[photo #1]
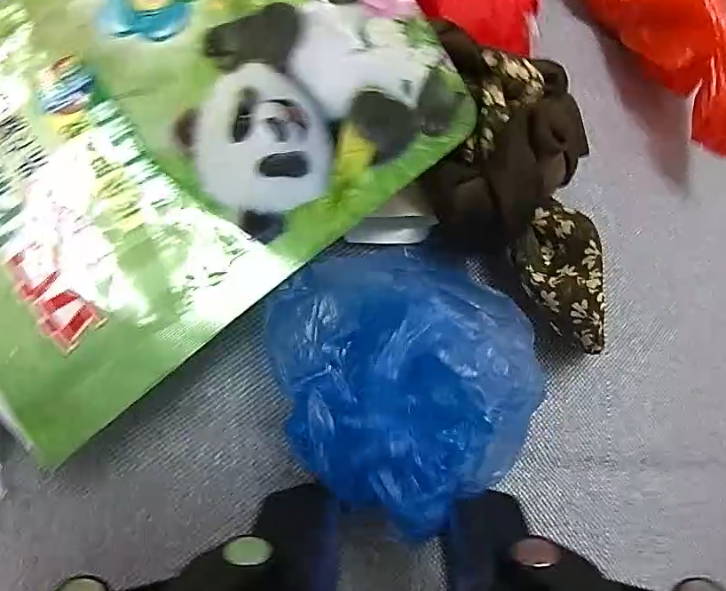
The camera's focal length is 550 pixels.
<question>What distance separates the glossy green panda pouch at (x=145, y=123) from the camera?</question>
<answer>It's about 0.101 m away.</answer>
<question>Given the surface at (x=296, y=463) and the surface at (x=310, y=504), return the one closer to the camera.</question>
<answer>The surface at (x=310, y=504), I think.</answer>
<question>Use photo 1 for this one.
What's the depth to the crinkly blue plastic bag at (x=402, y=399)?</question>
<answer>Approximately 0.095 m.</answer>
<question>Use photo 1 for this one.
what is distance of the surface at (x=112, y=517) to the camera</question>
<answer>Roughly 0.109 m from the viewpoint.</answer>
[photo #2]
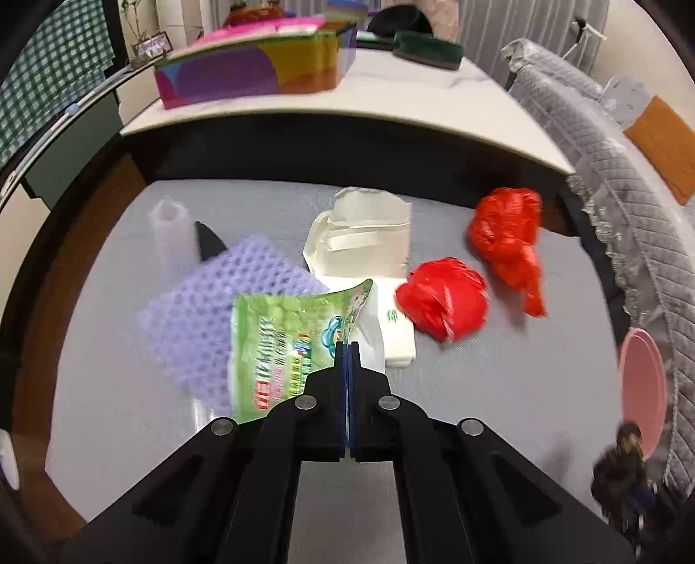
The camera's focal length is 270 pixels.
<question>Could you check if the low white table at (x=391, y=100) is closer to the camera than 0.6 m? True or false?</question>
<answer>true</answer>
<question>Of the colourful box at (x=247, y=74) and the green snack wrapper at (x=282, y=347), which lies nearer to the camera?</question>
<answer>Looks like the green snack wrapper.</answer>
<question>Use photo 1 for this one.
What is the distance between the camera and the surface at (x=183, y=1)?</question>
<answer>I'd estimate 0.096 m.</answer>
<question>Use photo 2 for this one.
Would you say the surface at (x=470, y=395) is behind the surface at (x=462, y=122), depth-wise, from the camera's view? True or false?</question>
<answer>false</answer>
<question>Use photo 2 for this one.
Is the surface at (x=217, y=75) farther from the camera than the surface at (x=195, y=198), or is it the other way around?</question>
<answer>The farther one is the surface at (x=195, y=198).</answer>
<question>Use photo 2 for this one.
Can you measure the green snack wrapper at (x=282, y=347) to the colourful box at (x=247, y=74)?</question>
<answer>Estimated: 0.280 m.</answer>
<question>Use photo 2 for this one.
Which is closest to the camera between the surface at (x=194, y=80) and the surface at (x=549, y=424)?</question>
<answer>It looks like the surface at (x=549, y=424) is nearer.</answer>
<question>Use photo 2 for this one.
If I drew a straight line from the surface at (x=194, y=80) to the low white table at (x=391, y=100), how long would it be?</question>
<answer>It's about 0.235 m.</answer>
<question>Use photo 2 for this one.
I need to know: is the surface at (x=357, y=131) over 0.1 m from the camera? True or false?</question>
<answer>true</answer>
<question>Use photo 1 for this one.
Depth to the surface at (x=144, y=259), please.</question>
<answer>Roughly 0.100 m.</answer>
